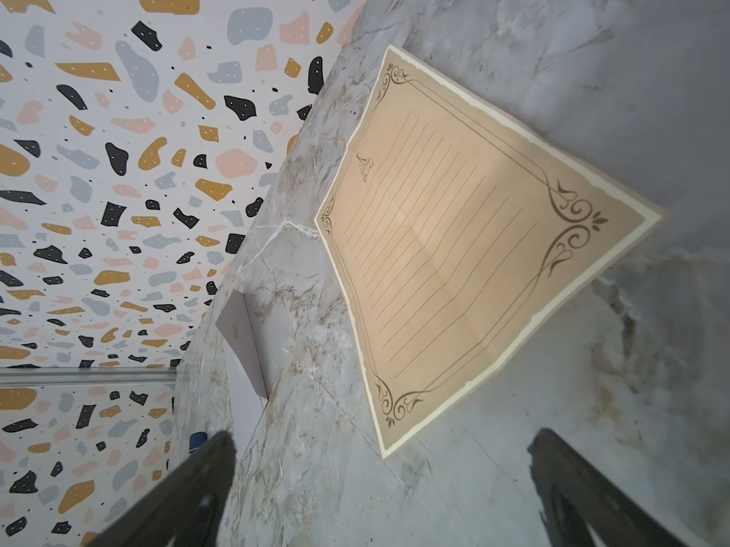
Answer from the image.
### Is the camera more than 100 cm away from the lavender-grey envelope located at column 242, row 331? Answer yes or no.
no

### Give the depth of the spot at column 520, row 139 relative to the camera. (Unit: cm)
roughly 17.0 cm

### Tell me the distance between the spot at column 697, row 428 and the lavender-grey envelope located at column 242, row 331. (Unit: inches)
roughly 18.4 in

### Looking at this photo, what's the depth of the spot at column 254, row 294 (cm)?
roughly 50.3 cm

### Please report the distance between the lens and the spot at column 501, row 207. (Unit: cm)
roughly 17.3 cm

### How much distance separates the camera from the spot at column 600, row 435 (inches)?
roughly 4.8 in

